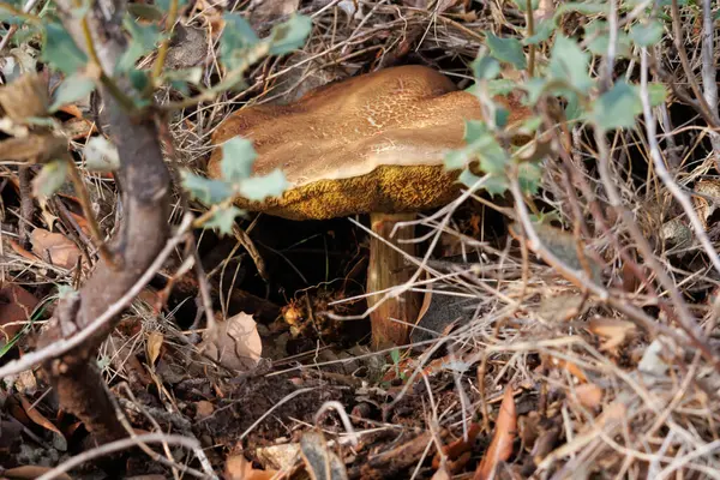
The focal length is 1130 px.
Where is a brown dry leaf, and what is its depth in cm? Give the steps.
Location: (234, 343)
Edge pixels: (201, 343), (262, 342)
Apparent size = sqrt((262 - 201)^2 + (343 - 342)^2) = 61 px
Real size ≈ 2.5 cm
Depth = focal length * real size / apparent size = 1130 * 2.5 / 61 = 46.3 cm
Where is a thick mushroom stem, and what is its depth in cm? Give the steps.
Location: (391, 276)
Edge pixels: (389, 214), (393, 346)
Apparent size = sqrt((393 - 389)^2 + (346 - 214)^2) = 132 px
Real size ≈ 5.8 cm
Depth = focal length * real size / apparent size = 1130 * 5.8 / 132 = 49.7 cm
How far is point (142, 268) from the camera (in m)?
0.330
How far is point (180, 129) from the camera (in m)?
0.489
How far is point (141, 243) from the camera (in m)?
0.327
